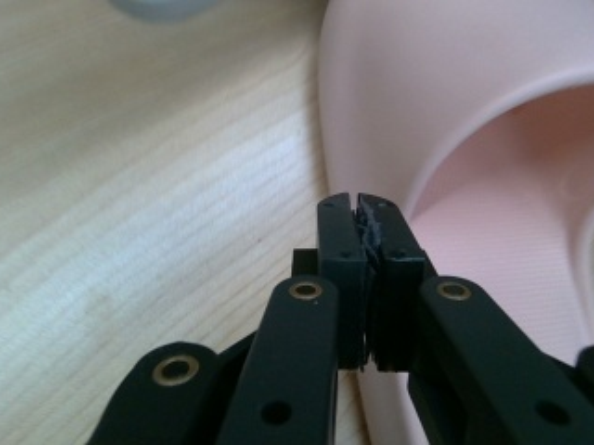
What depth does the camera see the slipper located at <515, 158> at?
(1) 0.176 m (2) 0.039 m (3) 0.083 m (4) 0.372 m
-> (1)
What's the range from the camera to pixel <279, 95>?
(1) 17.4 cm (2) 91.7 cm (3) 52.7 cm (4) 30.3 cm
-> (1)
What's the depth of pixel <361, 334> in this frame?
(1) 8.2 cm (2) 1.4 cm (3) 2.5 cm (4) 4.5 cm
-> (1)
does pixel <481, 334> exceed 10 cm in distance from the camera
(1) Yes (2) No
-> (2)
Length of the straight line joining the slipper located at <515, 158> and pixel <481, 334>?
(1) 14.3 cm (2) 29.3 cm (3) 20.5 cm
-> (1)
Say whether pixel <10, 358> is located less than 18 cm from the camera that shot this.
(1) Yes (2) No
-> (1)
